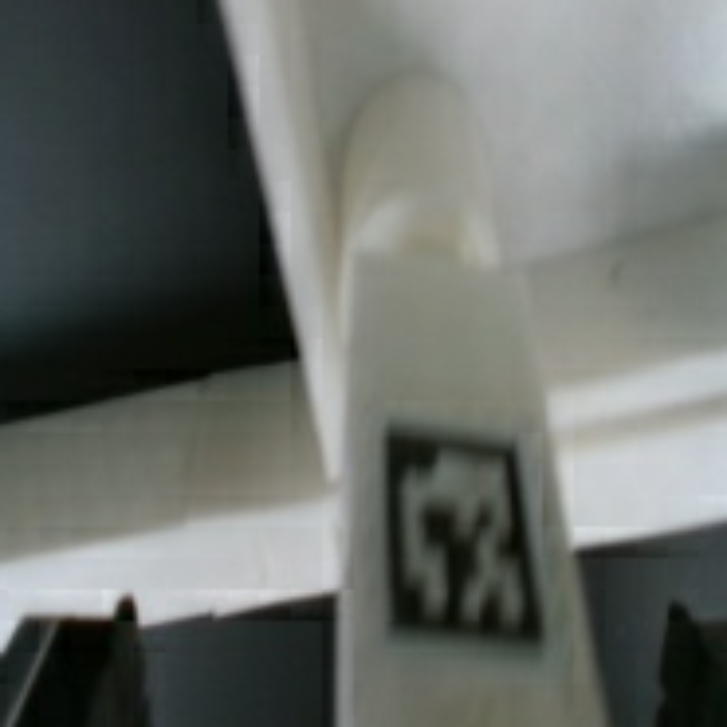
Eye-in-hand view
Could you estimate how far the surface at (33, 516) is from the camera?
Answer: 0.161 m
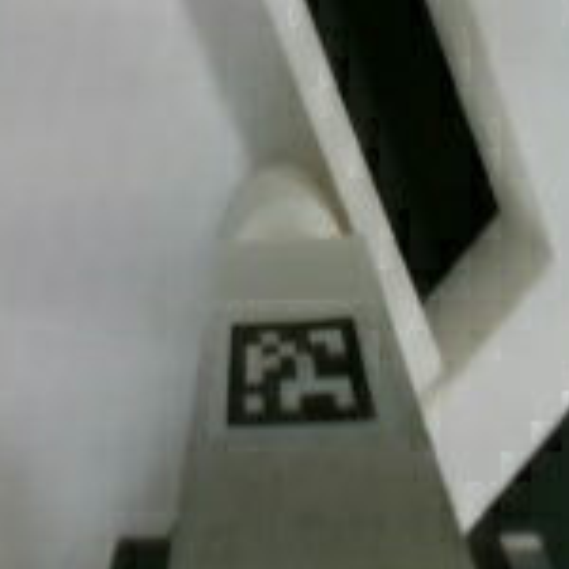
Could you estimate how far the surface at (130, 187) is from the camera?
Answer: 0.152 m
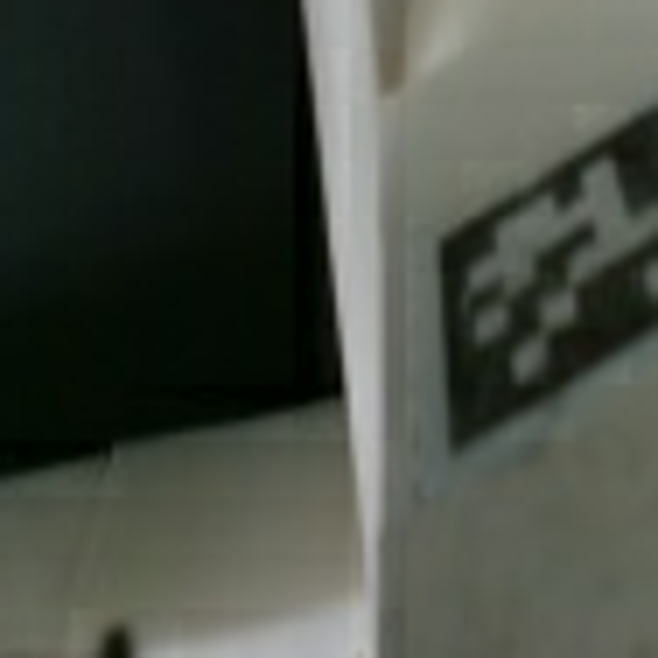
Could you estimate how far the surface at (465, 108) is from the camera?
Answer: 0.107 m
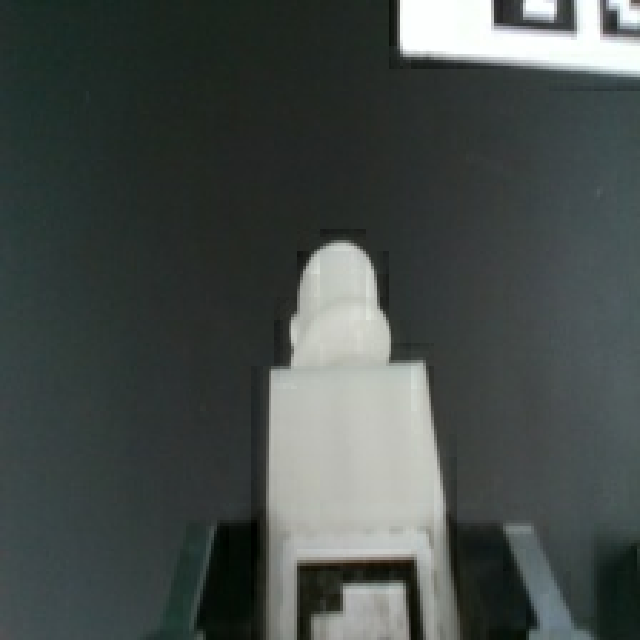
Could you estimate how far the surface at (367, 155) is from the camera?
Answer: 0.239 m
